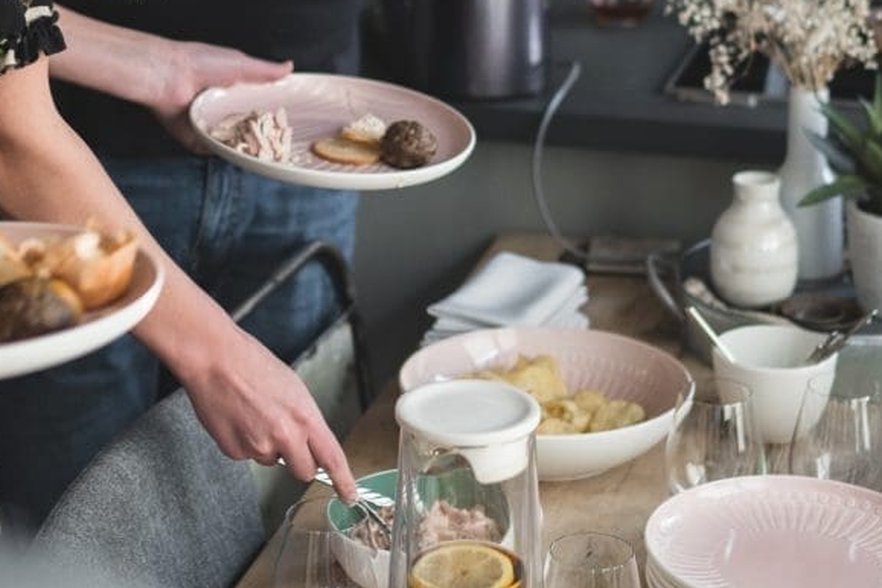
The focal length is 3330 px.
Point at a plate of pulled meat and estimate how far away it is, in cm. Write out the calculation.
Location: (334, 131)
Edges: (189, 118), (472, 143)
Span in the image = sqrt((472 - 189)**2 + (143 - 118)**2) = 284 px
Real span ~ 24.0 cm
Depth = focal length * real span / span in the image = 3330 * 24.0 / 284 = 281.4 cm
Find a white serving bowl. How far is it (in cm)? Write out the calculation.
Location: (578, 377)
Edges: (422, 348), (674, 412)
Span in the image = sqrt((674 - 422)**2 + (412 - 348)**2) = 260 px
Real span ~ 20.8 cm
Depth = focal length * real span / span in the image = 3330 * 20.8 / 260 = 266.4 cm
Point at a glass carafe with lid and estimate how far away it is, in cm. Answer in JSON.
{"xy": [466, 582], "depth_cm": 199.2}
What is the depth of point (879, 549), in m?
2.326
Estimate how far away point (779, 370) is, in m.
2.524
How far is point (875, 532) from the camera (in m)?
2.343
